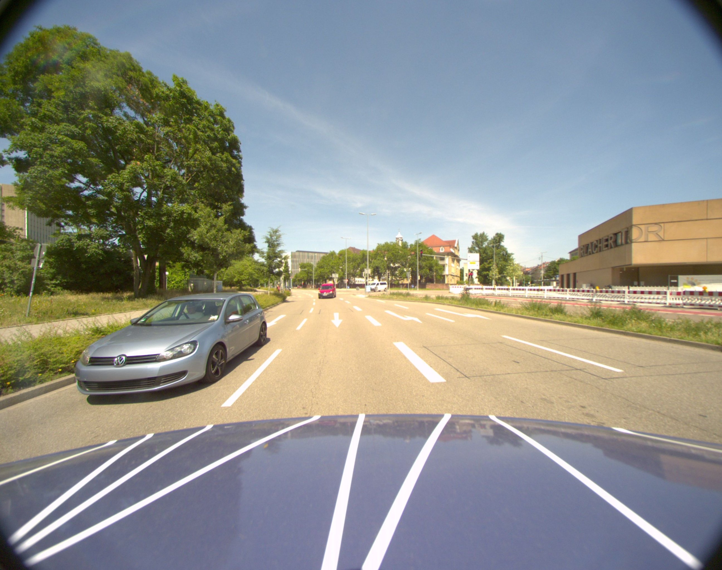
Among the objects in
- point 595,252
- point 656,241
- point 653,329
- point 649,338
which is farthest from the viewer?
point 595,252

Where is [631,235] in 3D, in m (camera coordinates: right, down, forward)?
(22.02, -4.24, 20.71)

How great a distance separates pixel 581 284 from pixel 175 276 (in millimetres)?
67115

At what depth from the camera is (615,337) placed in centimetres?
693

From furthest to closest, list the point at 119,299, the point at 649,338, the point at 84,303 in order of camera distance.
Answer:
the point at 119,299
the point at 84,303
the point at 649,338

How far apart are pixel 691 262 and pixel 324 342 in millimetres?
28868

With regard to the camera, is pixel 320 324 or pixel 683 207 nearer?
pixel 320 324

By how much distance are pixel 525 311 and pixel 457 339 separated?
24.2 feet

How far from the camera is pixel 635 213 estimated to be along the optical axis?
67.6 ft

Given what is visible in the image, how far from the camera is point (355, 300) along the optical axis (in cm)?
2537

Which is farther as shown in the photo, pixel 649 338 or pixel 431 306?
pixel 431 306

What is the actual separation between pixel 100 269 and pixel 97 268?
451mm

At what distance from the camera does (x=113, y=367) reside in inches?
133

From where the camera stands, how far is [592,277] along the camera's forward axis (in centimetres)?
2813

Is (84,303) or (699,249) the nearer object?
(84,303)

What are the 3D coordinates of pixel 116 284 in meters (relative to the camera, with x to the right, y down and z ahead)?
(-24.22, -0.30, 25.01)

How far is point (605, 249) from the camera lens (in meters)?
25.2

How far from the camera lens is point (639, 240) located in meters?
20.5

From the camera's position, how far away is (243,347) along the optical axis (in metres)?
5.39

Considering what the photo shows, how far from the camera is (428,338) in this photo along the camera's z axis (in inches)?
305

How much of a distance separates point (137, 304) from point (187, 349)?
57.5ft

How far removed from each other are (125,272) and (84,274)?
2.81m

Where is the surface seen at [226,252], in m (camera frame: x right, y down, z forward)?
(-5.62, -1.44, 10.51)
